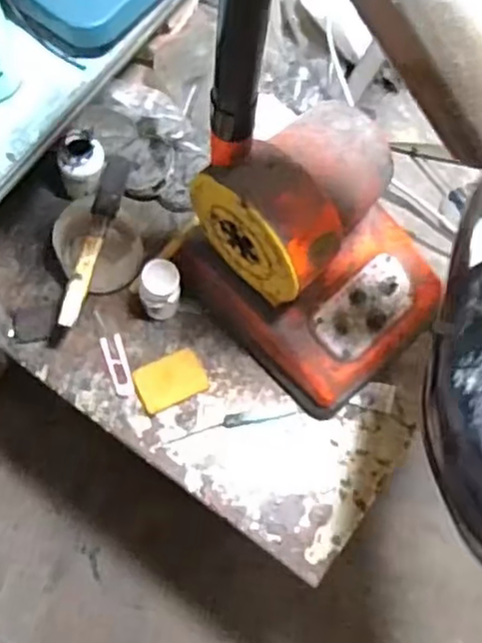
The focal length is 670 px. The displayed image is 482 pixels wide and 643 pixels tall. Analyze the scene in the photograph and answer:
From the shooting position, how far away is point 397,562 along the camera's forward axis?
40.62 inches

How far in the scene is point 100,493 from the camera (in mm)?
1024

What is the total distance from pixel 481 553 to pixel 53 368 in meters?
0.466

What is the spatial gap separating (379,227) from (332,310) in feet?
0.321

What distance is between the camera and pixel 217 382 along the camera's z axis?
27.95 inches

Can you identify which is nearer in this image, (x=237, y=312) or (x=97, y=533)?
(x=237, y=312)

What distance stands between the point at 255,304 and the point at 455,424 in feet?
0.859

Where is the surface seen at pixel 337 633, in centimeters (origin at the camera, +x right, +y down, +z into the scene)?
(13.9, 45.1, 99.0)

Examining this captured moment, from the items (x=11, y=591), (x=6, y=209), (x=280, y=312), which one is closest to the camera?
(x=280, y=312)

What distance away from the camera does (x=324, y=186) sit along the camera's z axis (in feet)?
1.787

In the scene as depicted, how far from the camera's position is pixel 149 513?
40.38 inches

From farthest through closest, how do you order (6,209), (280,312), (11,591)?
(11,591) > (6,209) > (280,312)

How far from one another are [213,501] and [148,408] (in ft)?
0.375

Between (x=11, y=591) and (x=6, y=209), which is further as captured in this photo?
(x=11, y=591)

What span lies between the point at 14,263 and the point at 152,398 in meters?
0.222

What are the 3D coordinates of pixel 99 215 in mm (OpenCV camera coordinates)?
(-144, -107, 674)

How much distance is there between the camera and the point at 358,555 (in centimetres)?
102.0

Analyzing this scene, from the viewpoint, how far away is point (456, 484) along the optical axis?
0.419m

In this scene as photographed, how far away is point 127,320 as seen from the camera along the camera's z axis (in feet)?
2.376

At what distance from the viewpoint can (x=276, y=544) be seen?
0.668m

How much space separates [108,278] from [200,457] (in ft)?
0.694

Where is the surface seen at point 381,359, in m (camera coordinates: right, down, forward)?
(0.140, 0.039, 0.686)

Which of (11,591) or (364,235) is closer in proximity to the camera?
(364,235)
